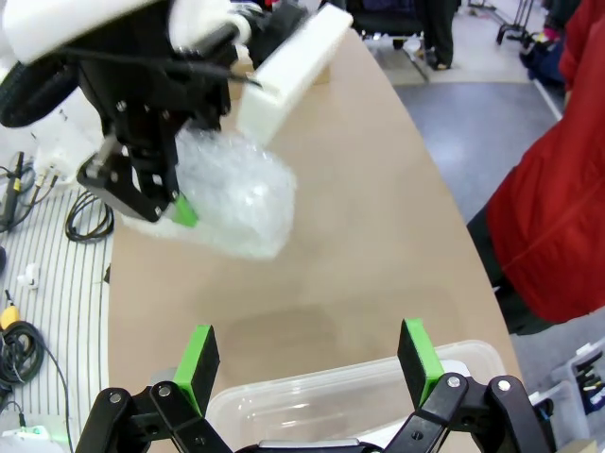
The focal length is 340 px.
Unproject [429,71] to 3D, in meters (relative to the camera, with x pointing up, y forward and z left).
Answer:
(1.185, 2.226, -0.926)

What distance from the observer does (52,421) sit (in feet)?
1.605

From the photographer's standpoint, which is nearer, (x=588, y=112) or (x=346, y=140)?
(x=588, y=112)

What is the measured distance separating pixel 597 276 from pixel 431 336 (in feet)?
1.050

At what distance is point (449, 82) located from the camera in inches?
84.92

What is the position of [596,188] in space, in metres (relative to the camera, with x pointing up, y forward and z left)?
(0.067, 0.381, -0.441)

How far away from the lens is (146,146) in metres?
0.176

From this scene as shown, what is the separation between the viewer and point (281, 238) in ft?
0.857

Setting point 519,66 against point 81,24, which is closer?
point 81,24

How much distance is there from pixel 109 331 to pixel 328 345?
33.9cm

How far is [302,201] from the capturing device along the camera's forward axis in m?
0.567

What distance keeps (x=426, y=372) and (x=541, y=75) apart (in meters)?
3.125

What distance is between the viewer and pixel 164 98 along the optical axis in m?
0.155

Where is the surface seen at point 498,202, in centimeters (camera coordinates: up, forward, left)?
(6.2, 63.5, -40.4)

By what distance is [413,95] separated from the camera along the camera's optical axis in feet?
6.796

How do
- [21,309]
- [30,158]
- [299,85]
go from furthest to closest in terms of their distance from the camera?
[30,158] → [21,309] → [299,85]

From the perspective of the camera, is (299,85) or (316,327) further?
(316,327)

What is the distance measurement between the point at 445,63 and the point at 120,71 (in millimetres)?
2630

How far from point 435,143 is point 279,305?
66.96 inches

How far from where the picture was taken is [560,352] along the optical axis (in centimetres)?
118.9

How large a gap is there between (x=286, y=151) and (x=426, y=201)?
26.7 centimetres

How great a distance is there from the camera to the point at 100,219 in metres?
0.741

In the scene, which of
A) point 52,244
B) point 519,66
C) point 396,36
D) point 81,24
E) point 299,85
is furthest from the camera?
point 519,66
